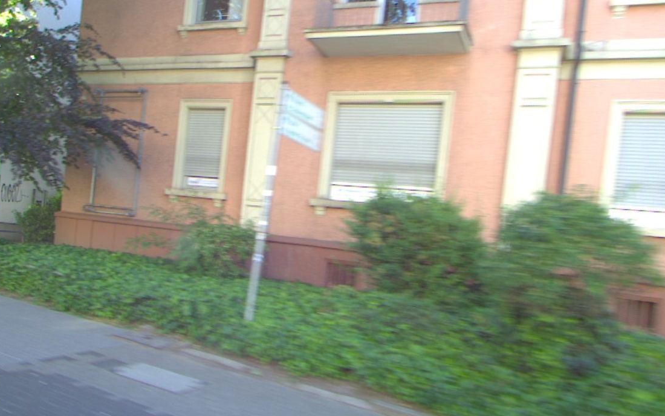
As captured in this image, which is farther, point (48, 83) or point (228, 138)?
point (228, 138)

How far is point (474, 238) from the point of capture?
7653 mm

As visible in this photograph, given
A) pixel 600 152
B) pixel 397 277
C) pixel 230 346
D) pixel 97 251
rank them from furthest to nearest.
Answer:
pixel 97 251 > pixel 600 152 > pixel 397 277 > pixel 230 346

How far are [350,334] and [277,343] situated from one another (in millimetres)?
801

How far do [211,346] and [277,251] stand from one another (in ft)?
18.1

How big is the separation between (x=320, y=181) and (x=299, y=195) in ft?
1.61

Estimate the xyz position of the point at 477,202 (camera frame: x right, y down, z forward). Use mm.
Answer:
(2502, -78, 10939)

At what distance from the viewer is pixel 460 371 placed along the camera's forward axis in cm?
573

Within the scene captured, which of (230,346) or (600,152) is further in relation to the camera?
(600,152)

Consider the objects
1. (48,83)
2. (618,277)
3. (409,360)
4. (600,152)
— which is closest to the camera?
(618,277)

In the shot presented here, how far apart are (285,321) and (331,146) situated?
5.66 m

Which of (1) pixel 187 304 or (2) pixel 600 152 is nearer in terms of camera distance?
(1) pixel 187 304

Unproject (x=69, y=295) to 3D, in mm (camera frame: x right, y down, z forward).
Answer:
(-3775, 1209, 8131)

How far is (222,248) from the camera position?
1025 centimetres

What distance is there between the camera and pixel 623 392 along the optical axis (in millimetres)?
4915

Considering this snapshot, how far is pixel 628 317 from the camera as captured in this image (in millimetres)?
10795

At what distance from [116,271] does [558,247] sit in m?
6.62

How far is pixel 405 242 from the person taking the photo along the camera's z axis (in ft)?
26.1

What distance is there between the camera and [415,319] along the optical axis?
265 inches

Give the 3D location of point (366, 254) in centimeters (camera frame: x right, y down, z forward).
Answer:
(45, 64, 847)

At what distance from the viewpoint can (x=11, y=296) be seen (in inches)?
345

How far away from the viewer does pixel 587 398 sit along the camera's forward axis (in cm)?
517

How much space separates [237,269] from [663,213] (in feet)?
23.7
